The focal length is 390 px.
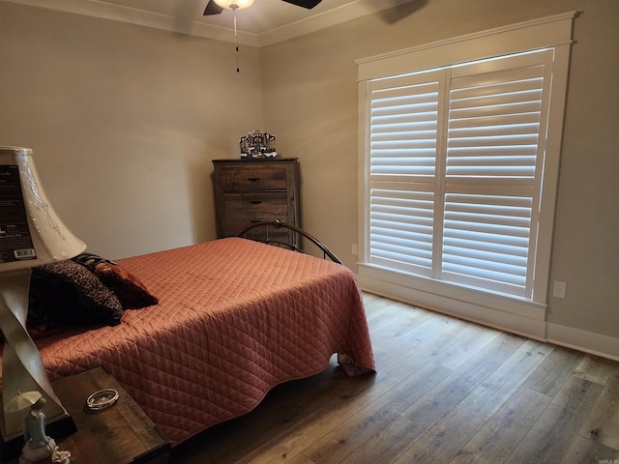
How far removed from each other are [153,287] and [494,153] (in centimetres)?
244

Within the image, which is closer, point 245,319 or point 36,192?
point 36,192

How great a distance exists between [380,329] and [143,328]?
1893mm

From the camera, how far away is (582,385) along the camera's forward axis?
7.33ft

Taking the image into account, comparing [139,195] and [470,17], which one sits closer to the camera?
[470,17]

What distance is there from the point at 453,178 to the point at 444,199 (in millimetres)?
182

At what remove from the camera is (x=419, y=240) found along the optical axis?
334cm

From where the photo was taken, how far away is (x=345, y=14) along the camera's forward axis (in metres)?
3.50

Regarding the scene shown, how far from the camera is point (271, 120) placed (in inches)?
176

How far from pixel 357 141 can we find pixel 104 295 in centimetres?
265

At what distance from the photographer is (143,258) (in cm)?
266

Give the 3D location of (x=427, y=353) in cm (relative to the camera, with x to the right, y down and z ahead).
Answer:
(80, 82, 263)

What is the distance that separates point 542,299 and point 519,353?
0.42 metres

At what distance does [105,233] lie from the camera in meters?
3.48

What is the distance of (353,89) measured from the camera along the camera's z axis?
142 inches

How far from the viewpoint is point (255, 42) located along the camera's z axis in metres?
4.31

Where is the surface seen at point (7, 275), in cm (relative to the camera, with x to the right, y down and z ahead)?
(-76, 11, 98)

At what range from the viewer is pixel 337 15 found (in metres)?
3.57

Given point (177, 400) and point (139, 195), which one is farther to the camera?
point (139, 195)

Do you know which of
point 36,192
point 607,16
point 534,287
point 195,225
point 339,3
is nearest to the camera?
point 36,192

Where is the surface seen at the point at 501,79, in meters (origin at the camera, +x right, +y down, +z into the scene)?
(1.33, -1.06, 2.69)

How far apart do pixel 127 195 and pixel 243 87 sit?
5.76 feet

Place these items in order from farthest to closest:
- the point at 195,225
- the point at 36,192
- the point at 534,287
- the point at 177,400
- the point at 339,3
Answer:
1. the point at 195,225
2. the point at 339,3
3. the point at 534,287
4. the point at 177,400
5. the point at 36,192
